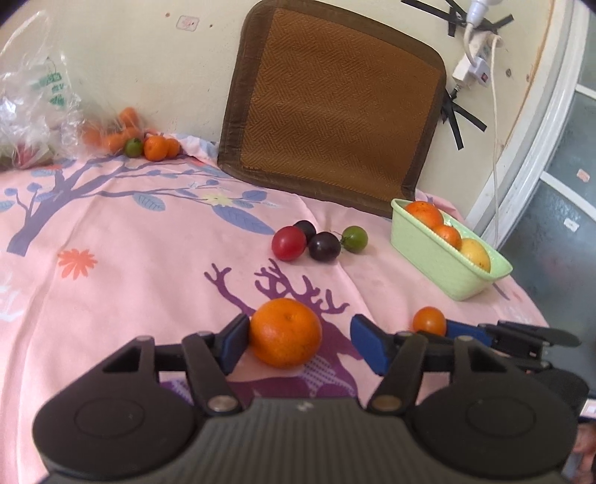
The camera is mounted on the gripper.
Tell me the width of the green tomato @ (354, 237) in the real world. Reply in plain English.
About 2.9 cm across.
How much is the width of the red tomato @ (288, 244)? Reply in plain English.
Looks like 3.0 cm.
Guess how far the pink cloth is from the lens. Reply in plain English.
Roughly 17.3 cm from the viewpoint.
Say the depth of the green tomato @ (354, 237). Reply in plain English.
I'd estimate 28.9 cm.
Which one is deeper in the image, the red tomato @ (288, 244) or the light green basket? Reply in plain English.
The light green basket.
